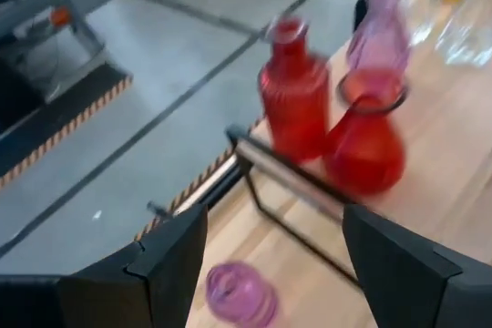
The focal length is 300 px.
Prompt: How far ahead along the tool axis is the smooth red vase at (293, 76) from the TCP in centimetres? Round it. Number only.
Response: 13

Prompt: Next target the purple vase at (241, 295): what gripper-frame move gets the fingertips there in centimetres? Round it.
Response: left by 2, down by 15, forward by 12

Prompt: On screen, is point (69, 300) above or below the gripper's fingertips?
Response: below

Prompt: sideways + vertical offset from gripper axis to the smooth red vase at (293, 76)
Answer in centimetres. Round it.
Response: right by 2, up by 4

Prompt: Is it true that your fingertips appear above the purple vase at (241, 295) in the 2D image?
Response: yes

